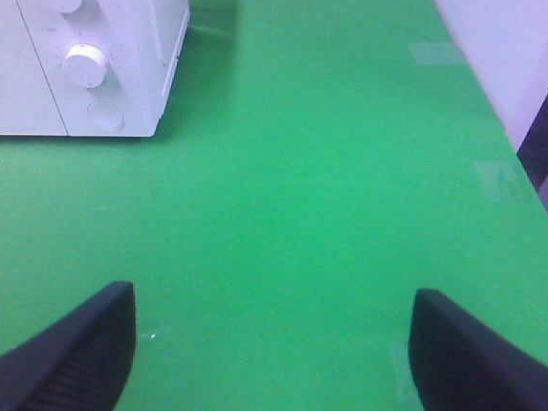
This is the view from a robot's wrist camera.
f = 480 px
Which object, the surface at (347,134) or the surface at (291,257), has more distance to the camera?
the surface at (347,134)
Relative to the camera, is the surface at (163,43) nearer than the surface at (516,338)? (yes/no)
no
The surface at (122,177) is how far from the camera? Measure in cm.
about 49.1 cm
